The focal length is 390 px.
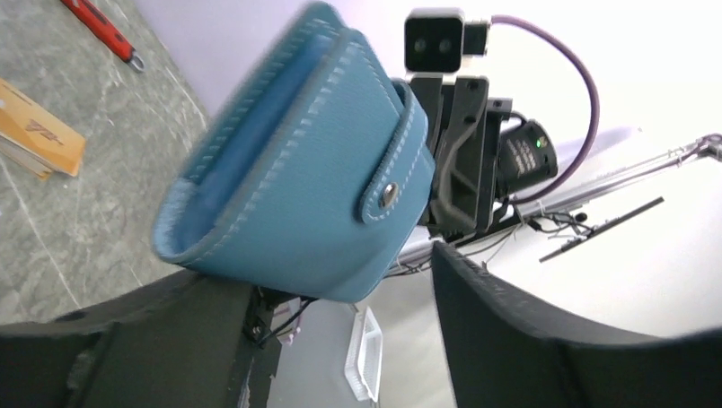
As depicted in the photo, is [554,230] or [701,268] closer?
[554,230]

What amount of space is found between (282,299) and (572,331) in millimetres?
627

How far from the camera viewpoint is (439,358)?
151.3 cm

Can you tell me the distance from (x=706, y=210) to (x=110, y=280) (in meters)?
1.459

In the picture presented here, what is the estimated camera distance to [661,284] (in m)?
1.316

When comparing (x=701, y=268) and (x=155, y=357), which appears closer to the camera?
(x=155, y=357)

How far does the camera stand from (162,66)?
646 millimetres

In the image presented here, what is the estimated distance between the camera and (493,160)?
0.252 meters

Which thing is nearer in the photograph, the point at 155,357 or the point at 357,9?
the point at 155,357

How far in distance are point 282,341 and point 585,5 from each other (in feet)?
2.755

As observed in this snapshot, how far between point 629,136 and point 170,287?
1.060m

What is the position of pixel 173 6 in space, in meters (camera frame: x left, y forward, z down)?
(0.336, 0.684, -0.355)

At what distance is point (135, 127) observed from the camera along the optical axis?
1.697 feet

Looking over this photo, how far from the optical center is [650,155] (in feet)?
2.902

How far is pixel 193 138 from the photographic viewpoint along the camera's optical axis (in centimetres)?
64.8

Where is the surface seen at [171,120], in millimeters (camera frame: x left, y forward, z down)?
(299, 608, -132)

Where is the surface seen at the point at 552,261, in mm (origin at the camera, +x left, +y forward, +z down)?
(-612, 1238, 183)

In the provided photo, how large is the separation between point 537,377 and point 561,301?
1471 mm

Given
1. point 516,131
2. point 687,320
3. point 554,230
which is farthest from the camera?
point 687,320

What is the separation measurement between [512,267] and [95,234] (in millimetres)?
1142

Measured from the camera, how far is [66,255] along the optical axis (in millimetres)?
354

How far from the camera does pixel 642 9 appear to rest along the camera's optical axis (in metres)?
0.753

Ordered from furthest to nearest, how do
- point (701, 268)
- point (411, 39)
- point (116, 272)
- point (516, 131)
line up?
point (701, 268) → point (116, 272) → point (516, 131) → point (411, 39)
